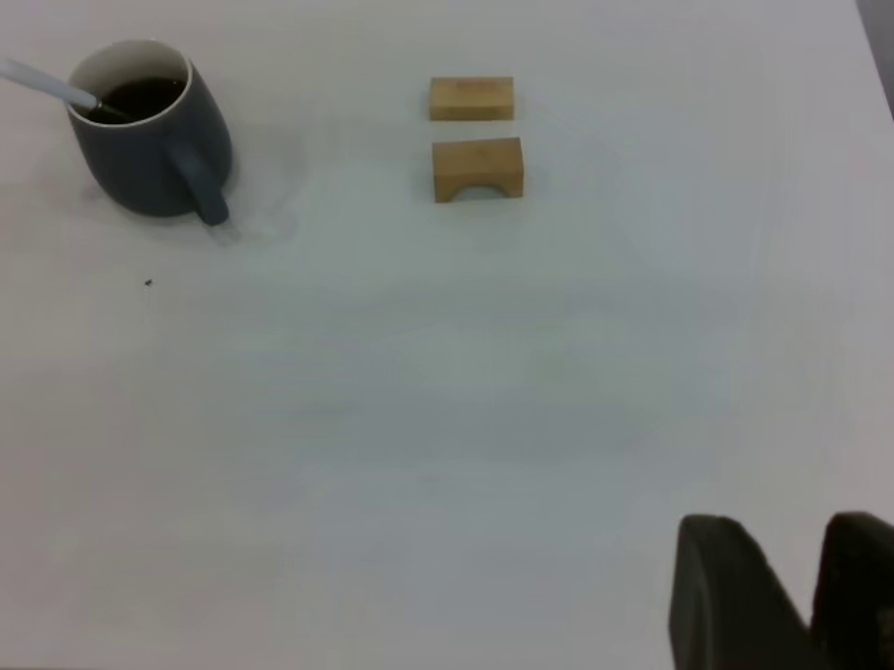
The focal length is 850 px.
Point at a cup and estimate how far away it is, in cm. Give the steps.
Position in the image: (148, 134)
Edge pixels: (90, 167), (219, 110)
Size in the image = sqrt((219 - 90)^2 + (167 - 110)^2) = 141 px
Real size ≈ 9.2 cm
Distance from the camera = focal length * real size / size in the image = 850 * 9.2 / 141 = 55.5 cm
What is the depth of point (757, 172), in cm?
61.1
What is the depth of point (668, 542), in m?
0.479
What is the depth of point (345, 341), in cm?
54.2
